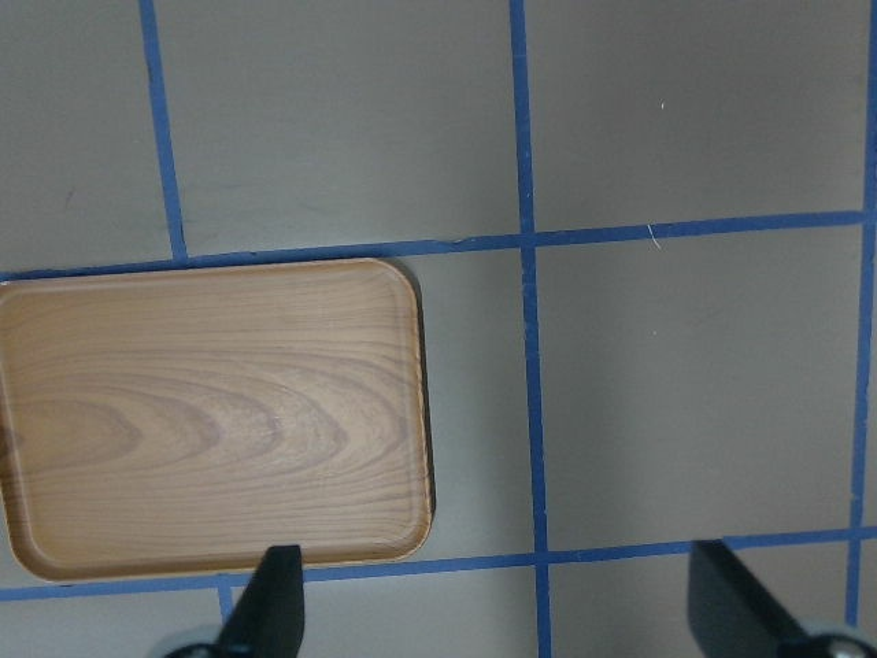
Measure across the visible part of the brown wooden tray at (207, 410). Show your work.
Real size: about 22.5 cm
Opposite edges: (203, 271), (221, 569)
Apparent size = sqrt((221 - 203)^2 + (569 - 271)^2) = 299 px
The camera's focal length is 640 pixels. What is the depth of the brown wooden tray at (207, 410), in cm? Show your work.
Depth = focal length * real size / apparent size = 640 * 22.5 / 299 = 48.2 cm
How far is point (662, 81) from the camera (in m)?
0.431
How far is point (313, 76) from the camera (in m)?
0.426
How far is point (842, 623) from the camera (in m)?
0.500
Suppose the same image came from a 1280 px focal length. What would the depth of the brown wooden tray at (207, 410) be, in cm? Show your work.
Depth = focal length * real size / apparent size = 1280 * 22.5 / 299 = 96.3 cm
